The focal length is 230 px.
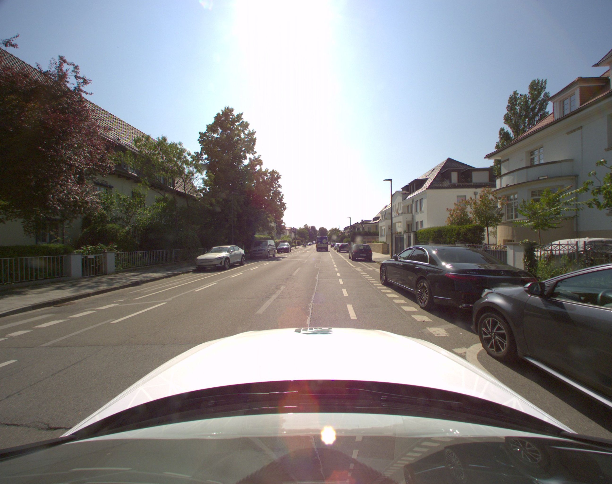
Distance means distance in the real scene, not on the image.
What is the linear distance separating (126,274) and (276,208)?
17.5 m

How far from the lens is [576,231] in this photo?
12.8m

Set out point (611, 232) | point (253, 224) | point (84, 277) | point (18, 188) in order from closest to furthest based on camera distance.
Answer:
point (18, 188) → point (84, 277) → point (611, 232) → point (253, 224)

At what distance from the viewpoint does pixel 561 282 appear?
245 centimetres

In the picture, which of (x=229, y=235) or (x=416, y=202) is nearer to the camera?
(x=229, y=235)

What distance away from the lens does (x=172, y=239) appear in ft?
55.1

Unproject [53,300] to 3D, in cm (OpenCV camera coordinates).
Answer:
(-740, 170, 660)

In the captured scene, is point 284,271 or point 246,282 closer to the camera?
point 246,282

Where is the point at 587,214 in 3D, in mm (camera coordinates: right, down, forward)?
(14891, -1380, 12322)

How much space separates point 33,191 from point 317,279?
9667 mm

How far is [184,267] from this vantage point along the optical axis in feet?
47.3

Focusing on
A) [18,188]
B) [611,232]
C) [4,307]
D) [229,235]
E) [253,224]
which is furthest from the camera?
[253,224]

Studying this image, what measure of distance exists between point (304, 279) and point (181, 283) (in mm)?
4839

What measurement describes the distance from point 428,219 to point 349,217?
1426 centimetres

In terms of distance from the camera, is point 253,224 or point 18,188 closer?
point 18,188

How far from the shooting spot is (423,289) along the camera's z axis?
5.26 metres

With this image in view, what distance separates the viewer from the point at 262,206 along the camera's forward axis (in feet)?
93.9

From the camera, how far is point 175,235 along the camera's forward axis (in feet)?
56.0

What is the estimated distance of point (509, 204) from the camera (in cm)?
1591

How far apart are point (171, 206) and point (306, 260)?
11234 millimetres

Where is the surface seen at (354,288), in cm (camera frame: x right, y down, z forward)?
(144, 154, 744)

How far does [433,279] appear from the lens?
4.97m

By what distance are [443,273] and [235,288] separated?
6.14m
